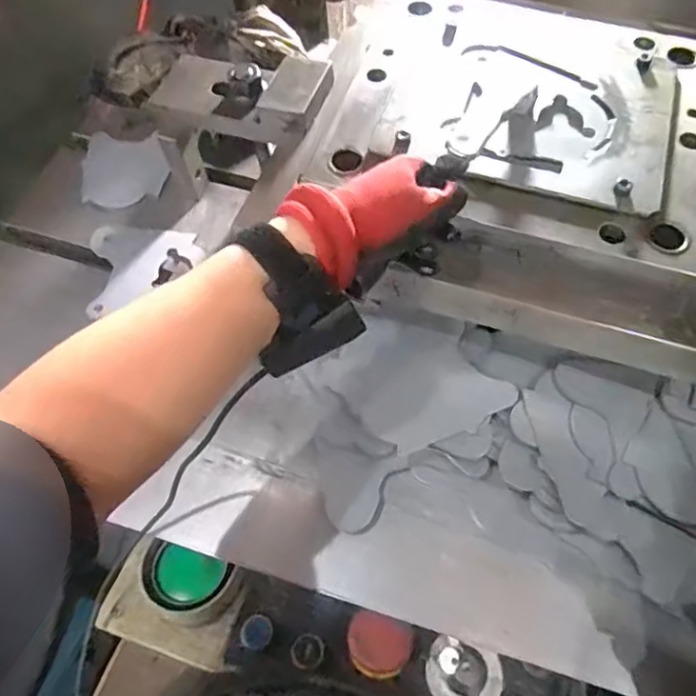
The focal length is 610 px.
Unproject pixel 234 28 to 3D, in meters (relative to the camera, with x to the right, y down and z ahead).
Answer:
(-0.144, -0.409, 0.755)

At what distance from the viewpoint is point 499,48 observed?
21.98 inches

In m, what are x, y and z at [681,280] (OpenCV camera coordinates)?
(0.252, -0.052, 0.450)

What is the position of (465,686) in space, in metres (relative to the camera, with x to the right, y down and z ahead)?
(0.103, 0.294, 0.548)

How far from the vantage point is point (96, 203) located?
75.0 centimetres

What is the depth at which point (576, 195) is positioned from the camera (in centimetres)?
46.9

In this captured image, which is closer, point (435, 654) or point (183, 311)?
point (183, 311)

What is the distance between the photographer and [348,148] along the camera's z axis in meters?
0.51

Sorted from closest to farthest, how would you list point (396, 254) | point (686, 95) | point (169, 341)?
point (169, 341)
point (396, 254)
point (686, 95)

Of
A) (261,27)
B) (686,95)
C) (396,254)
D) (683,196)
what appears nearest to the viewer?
(396,254)

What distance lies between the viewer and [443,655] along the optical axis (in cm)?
57.2

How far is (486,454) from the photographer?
0.54 m

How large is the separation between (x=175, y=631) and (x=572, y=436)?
41.3cm

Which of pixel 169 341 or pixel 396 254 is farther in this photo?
pixel 396 254

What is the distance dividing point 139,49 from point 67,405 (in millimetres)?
677

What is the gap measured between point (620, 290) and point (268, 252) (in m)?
0.28

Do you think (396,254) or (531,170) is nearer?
(396,254)

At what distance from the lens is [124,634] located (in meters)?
0.59

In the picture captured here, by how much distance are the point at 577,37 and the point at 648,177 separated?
18.6 centimetres

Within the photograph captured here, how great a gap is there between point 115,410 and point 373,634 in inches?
14.79

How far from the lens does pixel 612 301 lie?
1.556 ft

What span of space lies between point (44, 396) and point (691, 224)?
1.487ft

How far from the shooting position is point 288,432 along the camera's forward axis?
0.60 metres
